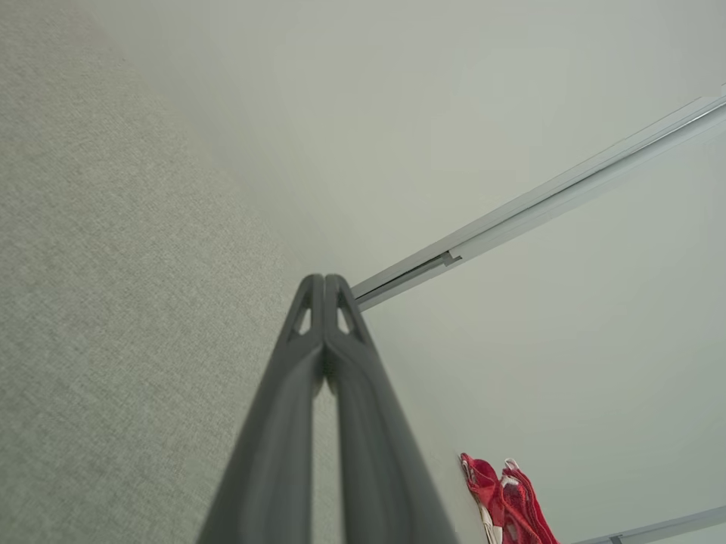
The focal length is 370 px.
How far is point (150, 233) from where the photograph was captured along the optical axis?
9.42 inches

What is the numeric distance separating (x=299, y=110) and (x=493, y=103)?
32.7cm

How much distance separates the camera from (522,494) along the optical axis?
1.801 ft

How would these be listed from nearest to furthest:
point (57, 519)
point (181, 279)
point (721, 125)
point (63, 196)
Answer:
1. point (57, 519)
2. point (63, 196)
3. point (181, 279)
4. point (721, 125)

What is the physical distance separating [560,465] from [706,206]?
0.706 metres

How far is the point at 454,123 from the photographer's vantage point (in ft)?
2.085

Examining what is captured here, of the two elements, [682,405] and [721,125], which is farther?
[682,405]

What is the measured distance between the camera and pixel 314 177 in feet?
2.262

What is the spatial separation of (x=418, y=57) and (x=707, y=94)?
462mm

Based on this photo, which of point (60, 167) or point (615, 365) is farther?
point (615, 365)

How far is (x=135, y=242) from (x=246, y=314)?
0.317 ft

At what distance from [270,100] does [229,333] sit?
0.514 meters

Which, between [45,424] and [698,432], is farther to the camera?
[698,432]

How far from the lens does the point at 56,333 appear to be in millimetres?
159

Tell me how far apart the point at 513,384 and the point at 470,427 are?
0.167 m

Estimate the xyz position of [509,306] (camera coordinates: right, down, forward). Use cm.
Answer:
(30.0, 7.1, 79.4)

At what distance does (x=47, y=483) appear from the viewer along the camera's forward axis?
133 millimetres

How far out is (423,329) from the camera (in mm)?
835

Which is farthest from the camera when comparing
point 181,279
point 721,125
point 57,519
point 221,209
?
point 721,125

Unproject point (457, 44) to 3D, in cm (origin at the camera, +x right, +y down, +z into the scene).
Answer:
(14.9, -35.8, 58.2)

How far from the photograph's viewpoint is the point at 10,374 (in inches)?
5.41

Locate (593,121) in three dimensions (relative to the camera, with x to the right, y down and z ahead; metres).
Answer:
(0.377, -0.248, 0.624)

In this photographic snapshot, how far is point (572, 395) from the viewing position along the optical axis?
2.923ft
